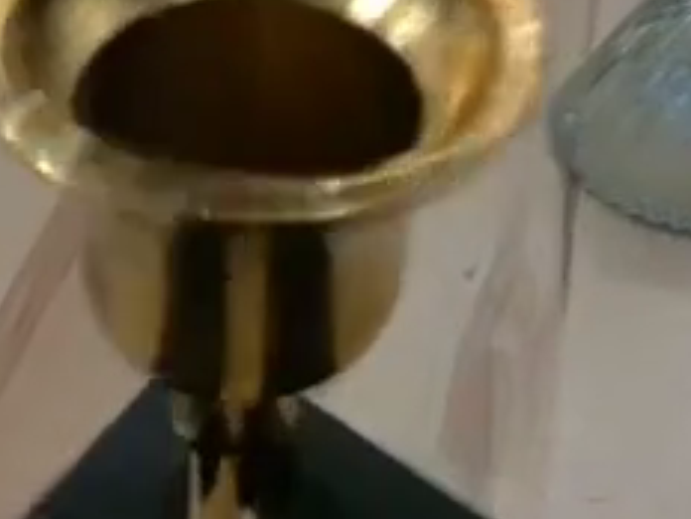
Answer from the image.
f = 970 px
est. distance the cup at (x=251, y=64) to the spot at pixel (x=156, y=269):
3 cm
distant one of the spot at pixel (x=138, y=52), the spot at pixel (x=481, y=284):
the spot at pixel (x=481, y=284)
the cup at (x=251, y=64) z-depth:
9 cm
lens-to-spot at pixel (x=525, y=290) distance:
25 cm
